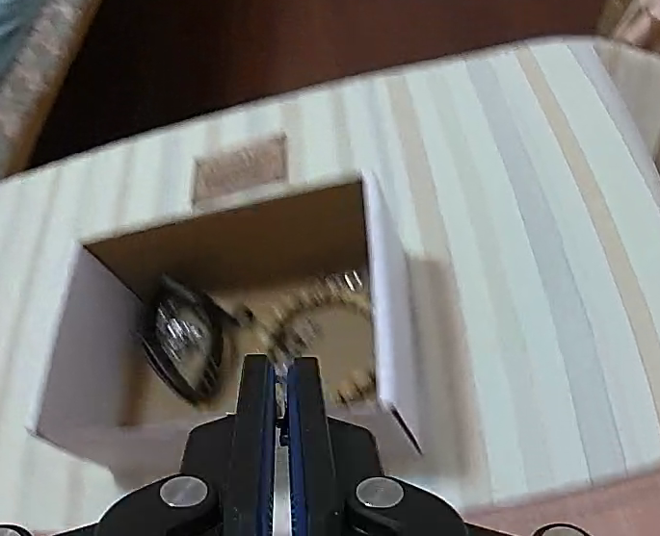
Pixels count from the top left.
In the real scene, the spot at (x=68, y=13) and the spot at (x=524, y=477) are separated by 90.0 cm, point to point.
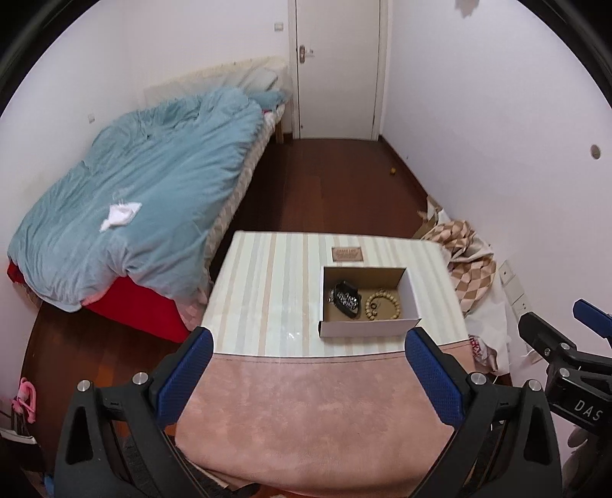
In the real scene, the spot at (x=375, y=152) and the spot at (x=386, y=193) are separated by 76.0 cm, point to point.
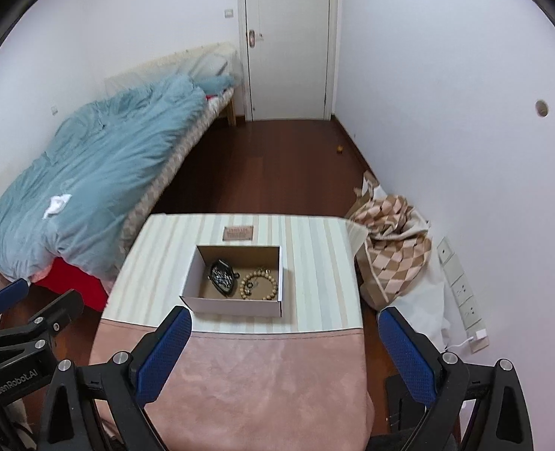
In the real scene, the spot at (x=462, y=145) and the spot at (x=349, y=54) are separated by 150.8 cm, point to point.
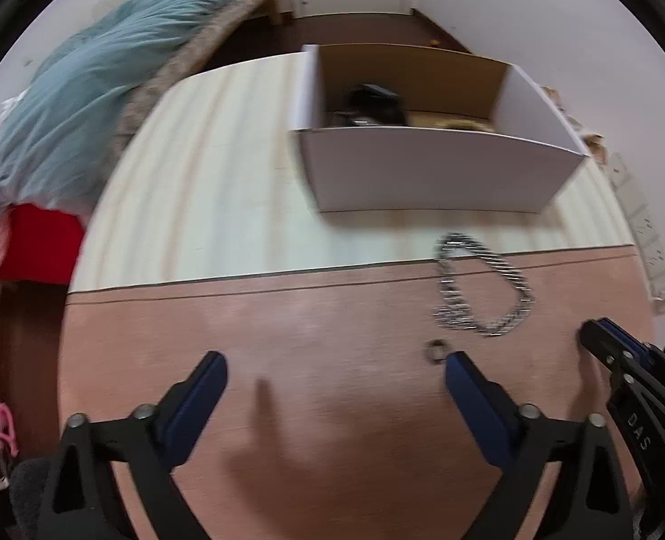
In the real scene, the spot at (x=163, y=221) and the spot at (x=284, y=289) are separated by 12.2 cm, point to point.
